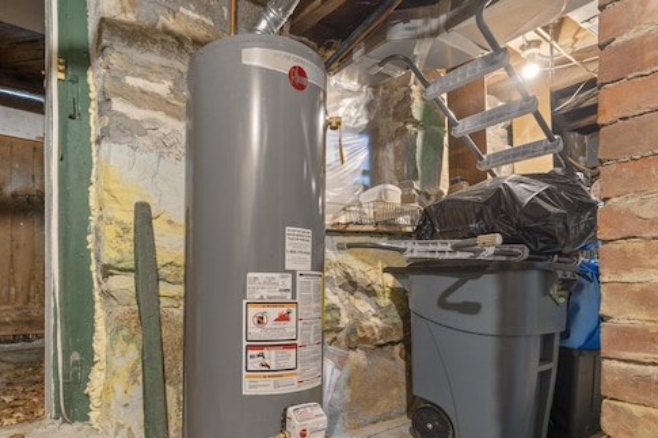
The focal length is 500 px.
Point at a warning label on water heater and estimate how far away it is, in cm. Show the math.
Location: (284, 338)
Endpoints: (272, 393), (299, 271)
Apparent size = sqrt((299 - 272)^2 + (393 - 271)^2) = 125 px
Physical size: about 38.1 cm
Distance from the camera = focal length * physical size / apparent size = 500 * 38.1 / 125 = 152.4 cm
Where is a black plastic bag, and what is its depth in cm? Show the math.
Location: (517, 213)
Endpoints: (422, 213), (596, 213)
Apparent size = 596 - 422 = 174 px
Physical size: about 71.8 cm
Distance from the camera = focal length * physical size / apparent size = 500 * 71.8 / 174 = 206.3 cm
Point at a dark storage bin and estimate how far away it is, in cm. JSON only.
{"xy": [485, 355], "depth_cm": 209.6}
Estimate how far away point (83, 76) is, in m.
1.800
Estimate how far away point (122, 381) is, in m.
1.758
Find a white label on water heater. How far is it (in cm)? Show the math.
Location: (310, 328)
Endpoints: (310, 271), (310, 387)
Apparent size = 387 - 271 = 116 px
Physical size: about 36.5 cm
Distance from the camera = focal length * physical size / apparent size = 500 * 36.5 / 116 = 157.3 cm
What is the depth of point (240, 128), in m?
1.486
